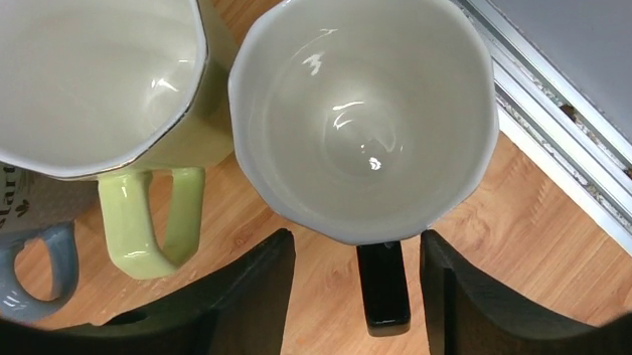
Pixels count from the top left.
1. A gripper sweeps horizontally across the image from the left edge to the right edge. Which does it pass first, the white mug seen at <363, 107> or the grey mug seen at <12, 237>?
the grey mug
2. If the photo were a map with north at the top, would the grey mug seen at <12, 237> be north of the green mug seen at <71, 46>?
no
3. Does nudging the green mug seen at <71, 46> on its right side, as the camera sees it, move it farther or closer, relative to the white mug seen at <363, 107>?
farther
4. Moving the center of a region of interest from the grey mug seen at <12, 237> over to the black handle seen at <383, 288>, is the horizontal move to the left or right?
right
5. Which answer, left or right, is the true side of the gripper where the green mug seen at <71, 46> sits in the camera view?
left
